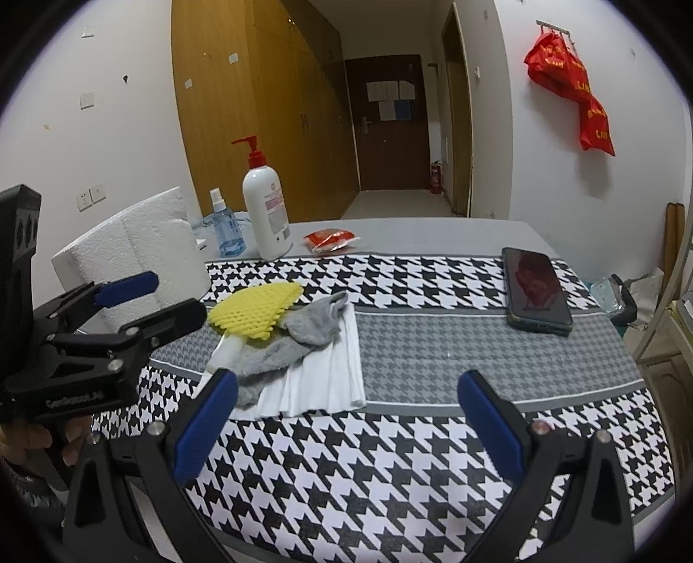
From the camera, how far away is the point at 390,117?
3029 millimetres

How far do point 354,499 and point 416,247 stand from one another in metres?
0.341

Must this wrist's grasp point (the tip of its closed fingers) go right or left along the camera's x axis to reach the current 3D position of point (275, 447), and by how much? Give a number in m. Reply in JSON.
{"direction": "left", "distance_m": 0.052}

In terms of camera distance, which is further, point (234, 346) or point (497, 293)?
point (497, 293)

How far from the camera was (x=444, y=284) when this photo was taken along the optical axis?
30.0 centimetres

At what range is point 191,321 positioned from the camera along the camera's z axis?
12.9 cm

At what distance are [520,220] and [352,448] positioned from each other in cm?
133.8

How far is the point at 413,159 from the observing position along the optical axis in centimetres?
332.8

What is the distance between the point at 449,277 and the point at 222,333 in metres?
0.276

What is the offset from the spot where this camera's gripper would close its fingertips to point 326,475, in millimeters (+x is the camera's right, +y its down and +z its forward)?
(-14, 80, 13)

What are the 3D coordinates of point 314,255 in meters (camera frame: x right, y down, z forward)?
(-0.050, -0.061, 0.405)

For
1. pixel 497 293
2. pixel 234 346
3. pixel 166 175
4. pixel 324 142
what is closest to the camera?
pixel 234 346

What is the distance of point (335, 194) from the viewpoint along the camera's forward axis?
8.523 ft

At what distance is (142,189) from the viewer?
3.436ft

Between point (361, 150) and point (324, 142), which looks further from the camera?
point (361, 150)

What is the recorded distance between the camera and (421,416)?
0.171m

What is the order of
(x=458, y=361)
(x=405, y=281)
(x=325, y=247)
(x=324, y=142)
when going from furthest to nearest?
(x=324, y=142)
(x=325, y=247)
(x=405, y=281)
(x=458, y=361)

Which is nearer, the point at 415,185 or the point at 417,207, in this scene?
the point at 417,207

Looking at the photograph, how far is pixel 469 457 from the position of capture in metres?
0.137

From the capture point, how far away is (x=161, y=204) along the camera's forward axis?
0.842ft

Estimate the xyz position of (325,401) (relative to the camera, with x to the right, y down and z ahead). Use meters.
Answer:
(-0.016, 0.080, 0.187)

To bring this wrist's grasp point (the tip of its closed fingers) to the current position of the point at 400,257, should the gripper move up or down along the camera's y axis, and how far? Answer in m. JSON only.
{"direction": "up", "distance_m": 0.088}

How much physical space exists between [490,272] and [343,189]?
2872mm

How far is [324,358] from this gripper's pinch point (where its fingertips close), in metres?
0.096

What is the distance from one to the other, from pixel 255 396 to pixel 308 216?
6.211 ft

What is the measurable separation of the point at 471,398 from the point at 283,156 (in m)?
1.744

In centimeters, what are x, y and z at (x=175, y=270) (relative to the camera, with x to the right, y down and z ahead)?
(-22.4, -3.1, 29.3)
